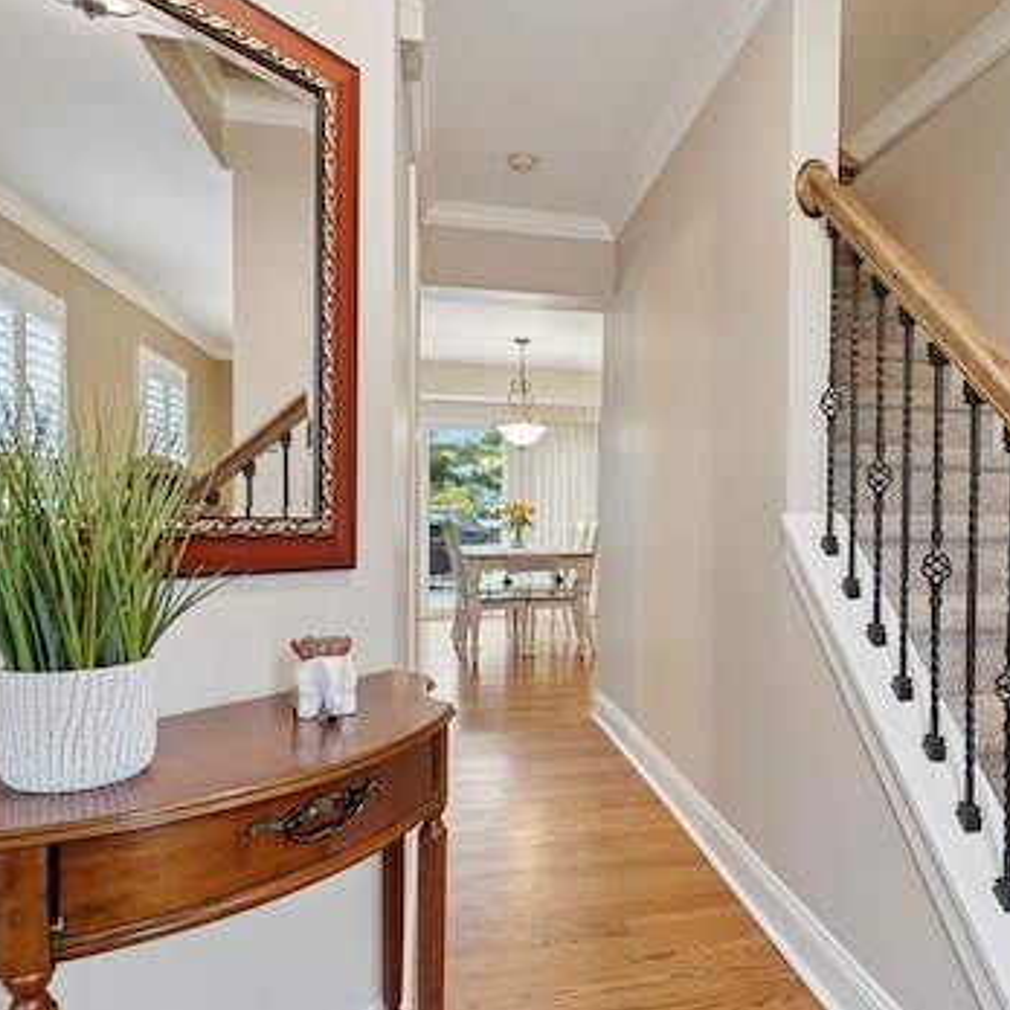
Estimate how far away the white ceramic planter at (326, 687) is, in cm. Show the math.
Opposite edges: (326, 656), (326, 717)
Physical size ≈ 9.3 cm
Size in pixels = 717 − 656 = 61 px
Focal length ≈ 800 px
Distance = focal length × physical size ÷ size in pixels = 800 × 9.3 ÷ 61 = 122.0 cm
